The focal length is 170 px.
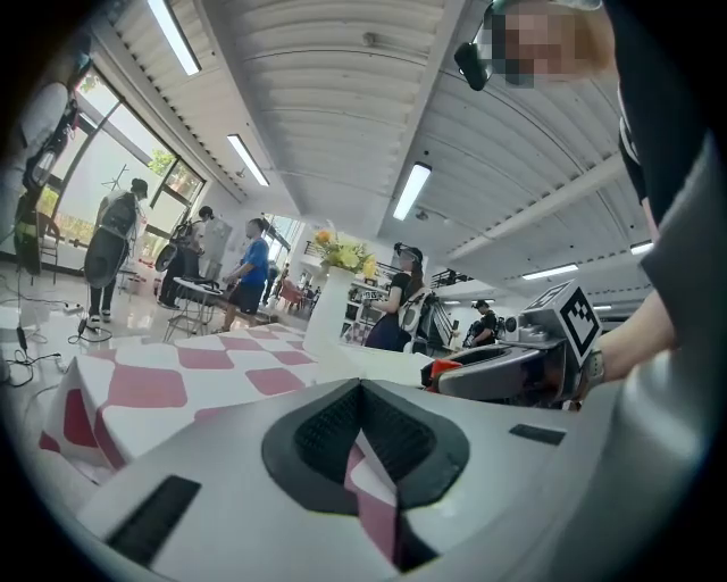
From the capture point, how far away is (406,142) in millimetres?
1494

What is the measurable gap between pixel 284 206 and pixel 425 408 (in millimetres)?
5029

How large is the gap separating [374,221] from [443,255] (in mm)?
2038

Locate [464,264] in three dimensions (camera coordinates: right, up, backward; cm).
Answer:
(266.0, 70.0, -419.5)

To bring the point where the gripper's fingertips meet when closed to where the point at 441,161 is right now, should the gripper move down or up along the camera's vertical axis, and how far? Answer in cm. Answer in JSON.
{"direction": "up", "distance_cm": 170.0}

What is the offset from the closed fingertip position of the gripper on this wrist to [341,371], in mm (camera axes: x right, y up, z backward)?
(-40, -58, -112)

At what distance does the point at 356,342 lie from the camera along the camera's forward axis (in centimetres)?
210.9

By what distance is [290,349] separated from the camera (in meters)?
0.40

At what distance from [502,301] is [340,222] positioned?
552.9 centimetres

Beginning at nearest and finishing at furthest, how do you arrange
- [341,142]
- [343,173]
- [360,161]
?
[341,142] → [360,161] → [343,173]

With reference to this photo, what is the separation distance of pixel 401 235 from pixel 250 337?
4.23 meters

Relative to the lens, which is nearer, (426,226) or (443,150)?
(443,150)

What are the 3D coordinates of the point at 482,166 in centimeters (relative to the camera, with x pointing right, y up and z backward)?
(144.8, 152.8, -159.3)

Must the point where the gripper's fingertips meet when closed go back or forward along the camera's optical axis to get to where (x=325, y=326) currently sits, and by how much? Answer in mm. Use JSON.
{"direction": "forward", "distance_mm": 335}

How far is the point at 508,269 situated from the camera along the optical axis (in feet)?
12.04

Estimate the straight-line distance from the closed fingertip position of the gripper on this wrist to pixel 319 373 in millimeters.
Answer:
210

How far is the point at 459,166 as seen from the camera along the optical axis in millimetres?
1744

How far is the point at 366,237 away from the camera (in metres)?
4.24

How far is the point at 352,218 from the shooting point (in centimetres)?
393.5

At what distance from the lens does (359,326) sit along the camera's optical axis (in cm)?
212.5

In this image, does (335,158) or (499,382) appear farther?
(335,158)

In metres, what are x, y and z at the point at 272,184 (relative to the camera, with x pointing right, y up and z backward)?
(-2.055, 2.352, -3.191)

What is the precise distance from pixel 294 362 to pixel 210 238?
450.0cm

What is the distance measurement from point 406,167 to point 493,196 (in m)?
1.34

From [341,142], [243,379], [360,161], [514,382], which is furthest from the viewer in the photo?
[360,161]

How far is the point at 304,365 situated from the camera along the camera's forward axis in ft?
1.10

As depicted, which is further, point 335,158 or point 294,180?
point 294,180
